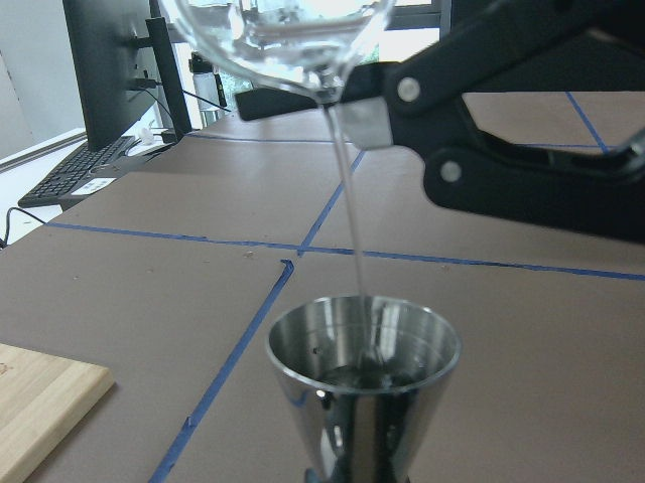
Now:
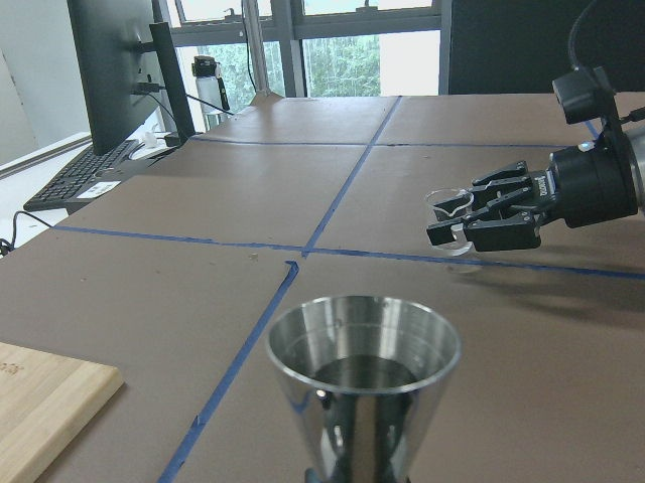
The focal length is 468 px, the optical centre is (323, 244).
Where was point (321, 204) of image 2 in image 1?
[318, 202]
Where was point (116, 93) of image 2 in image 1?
[111, 88]
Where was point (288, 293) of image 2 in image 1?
[283, 292]
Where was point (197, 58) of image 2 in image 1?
[194, 54]
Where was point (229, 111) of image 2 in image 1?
[226, 107]
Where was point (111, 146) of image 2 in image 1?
[106, 142]
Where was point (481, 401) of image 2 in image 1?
[476, 404]
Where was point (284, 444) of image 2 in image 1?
[276, 446]
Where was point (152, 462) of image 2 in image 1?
[142, 464]
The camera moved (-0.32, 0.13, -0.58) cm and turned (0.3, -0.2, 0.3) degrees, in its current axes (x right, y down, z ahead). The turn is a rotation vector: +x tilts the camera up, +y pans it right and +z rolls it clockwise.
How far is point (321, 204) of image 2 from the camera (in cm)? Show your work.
Match in image 1: (318, 202)
Lens distortion: small
Corrected for the turn = (318, 202) rotated by (-0.3, 0.2, -0.3) degrees = (319, 204)
Disparity in x = 319 - 321 = -2 px, too small to triangulate
Estimated depth ≈ 68.3 cm
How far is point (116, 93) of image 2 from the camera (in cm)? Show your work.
Match in image 1: (111, 88)
Lens distortion: small
Corrected for the turn = (111, 88) rotated by (-0.3, 0.2, -0.3) degrees = (113, 92)
Disparity in x = 113 - 116 = -3 px, too small to triangulate
Estimated depth ≈ 90.0 cm
